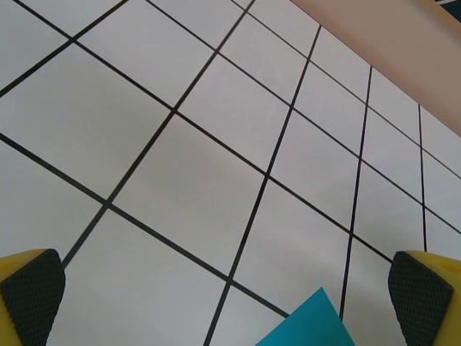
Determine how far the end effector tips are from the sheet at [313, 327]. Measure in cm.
20.1cm

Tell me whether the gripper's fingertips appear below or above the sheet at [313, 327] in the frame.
above

